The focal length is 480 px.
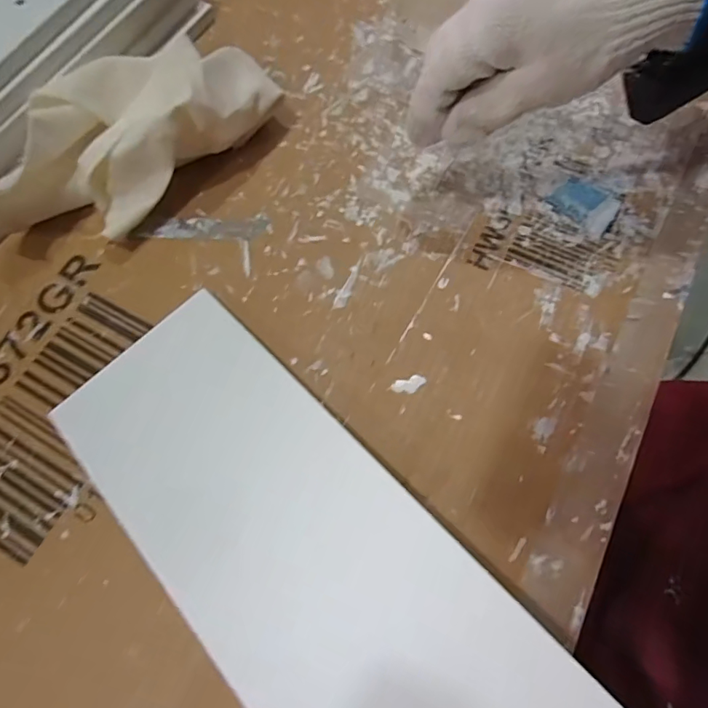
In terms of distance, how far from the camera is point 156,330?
1.011 feet

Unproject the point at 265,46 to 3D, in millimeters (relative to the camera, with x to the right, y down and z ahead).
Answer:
(-75, -263, 408)

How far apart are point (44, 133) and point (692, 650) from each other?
0.542 m

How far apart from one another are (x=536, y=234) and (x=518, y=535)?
0.648 ft

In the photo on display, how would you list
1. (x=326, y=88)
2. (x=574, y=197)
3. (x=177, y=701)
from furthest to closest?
1. (x=326, y=88)
2. (x=574, y=197)
3. (x=177, y=701)

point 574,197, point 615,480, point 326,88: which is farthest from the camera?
point 326,88

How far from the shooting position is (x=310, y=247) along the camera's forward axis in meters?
0.337

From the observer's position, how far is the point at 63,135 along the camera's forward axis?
12.72 inches

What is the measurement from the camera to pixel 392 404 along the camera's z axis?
29.6 centimetres

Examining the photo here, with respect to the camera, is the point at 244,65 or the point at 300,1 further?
the point at 300,1

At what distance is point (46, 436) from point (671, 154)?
0.468 meters

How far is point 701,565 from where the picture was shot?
1.008 feet

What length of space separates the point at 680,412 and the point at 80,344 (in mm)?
428

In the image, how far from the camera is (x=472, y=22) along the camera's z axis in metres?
0.240

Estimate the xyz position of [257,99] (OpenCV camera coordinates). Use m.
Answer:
(-0.067, -0.179, 0.337)

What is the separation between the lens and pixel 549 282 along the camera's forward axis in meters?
0.317

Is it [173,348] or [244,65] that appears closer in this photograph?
[173,348]

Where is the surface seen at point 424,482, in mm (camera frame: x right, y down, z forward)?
(41, 74, 279)

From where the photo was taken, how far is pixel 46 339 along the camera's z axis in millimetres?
324

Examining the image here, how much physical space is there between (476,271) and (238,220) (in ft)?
0.571

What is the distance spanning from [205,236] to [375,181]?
0.130 metres

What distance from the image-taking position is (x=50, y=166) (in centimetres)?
32.8

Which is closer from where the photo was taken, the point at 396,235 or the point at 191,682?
the point at 191,682
